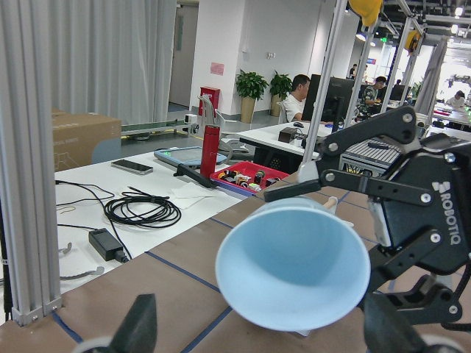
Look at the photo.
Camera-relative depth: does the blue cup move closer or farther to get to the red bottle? Farther.
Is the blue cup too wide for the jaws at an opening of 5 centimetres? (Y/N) Y.
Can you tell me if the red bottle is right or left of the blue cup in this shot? Left.
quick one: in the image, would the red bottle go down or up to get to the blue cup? Down.
